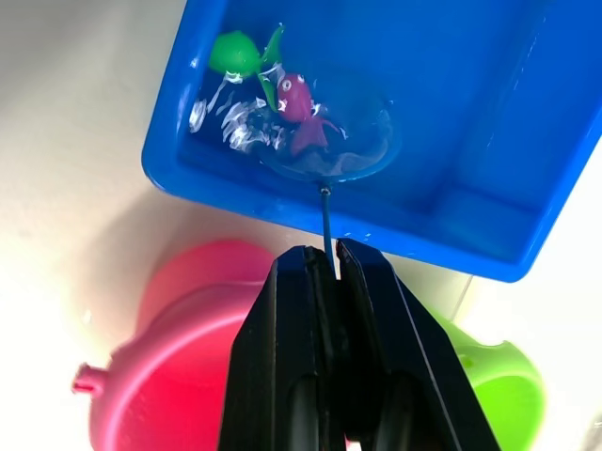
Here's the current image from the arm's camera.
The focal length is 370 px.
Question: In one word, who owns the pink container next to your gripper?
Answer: Unknown

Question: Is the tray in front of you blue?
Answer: Yes, the tray is blue.

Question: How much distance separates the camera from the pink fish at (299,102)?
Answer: It's about 18.2 cm away.

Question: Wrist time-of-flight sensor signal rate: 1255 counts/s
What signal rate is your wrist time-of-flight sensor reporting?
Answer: My wrist time-of-flight sensor is reporting a signal rate of 1255 counts/s.

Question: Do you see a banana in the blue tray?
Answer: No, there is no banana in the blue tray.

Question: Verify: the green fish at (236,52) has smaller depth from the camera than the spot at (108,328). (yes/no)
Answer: yes

